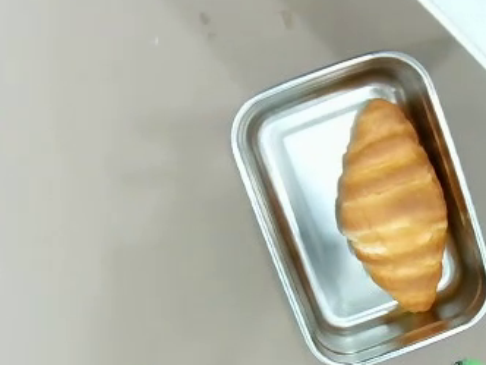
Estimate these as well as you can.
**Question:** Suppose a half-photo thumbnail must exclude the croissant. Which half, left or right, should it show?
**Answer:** left

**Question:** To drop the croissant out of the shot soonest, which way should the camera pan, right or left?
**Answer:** left

